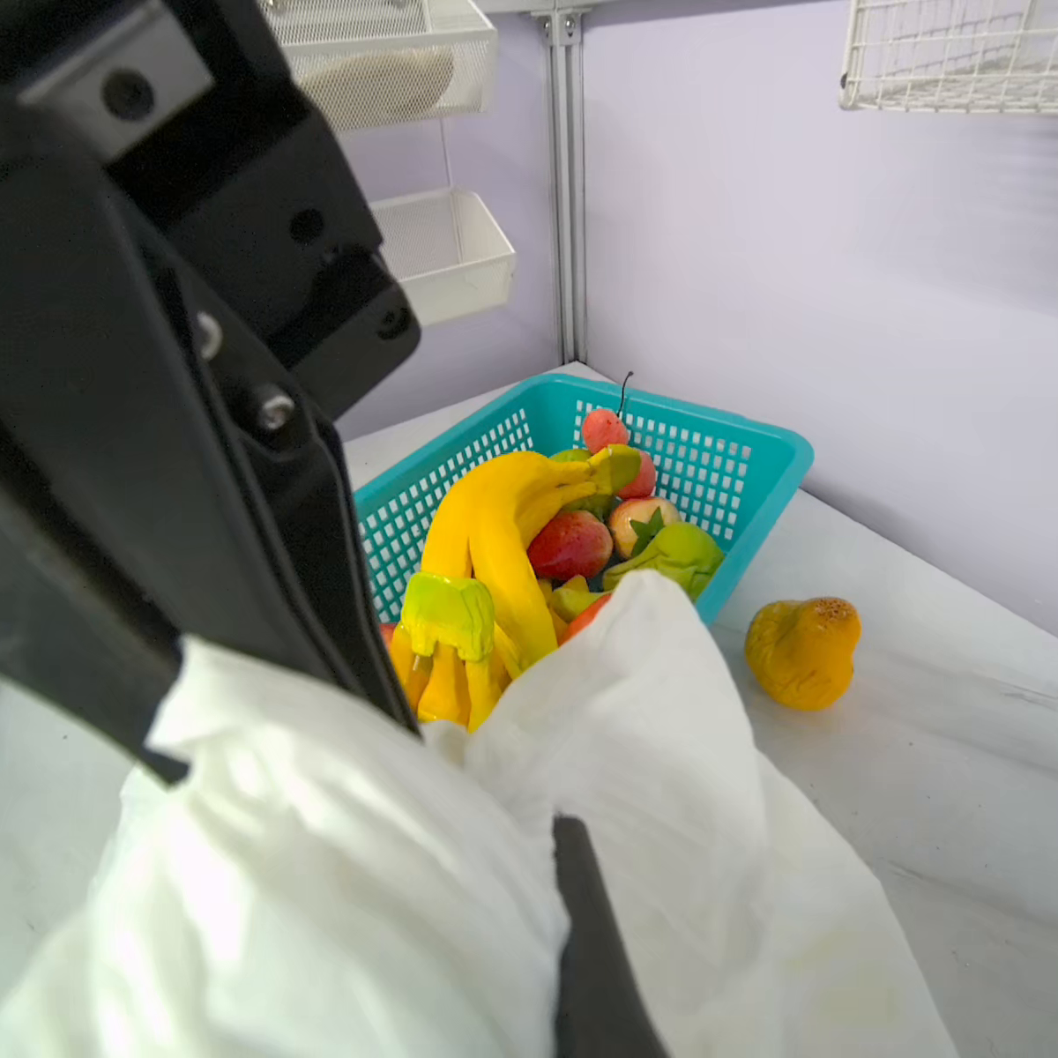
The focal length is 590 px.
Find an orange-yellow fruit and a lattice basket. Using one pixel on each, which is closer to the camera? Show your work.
Orange-yellow fruit: at (804, 637), depth ~ 35.4 cm
Lattice basket: at (386, 60), depth ~ 47.5 cm
Comparison: 35.4 < 47.5
Closer to the camera: orange-yellow fruit
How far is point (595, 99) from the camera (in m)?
0.678
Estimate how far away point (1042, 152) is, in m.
0.358
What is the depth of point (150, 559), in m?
0.061
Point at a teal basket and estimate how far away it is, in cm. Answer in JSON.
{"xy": [733, 465], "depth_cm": 47.8}
